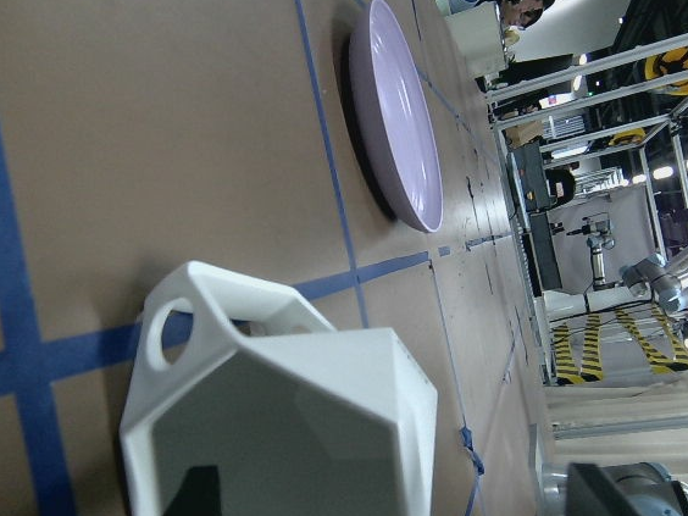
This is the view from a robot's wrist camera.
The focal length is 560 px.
[request] Order point [455, 494] and point [65, 142] by distance to the camera: which is closest?
[reply] point [65, 142]
[request] How far is point [189, 250] from point [403, 383], in centimetres? A rough figure will do. Just the number.
[reply] 9
[request] I'd like to know the distance between point [355, 1] and point [455, 494]. (in centimetres) A rough figure will do. Just the number.
[reply] 44
[request] Figure out whether point [403, 383] or point [355, 1] is nearer the camera.
[reply] point [403, 383]
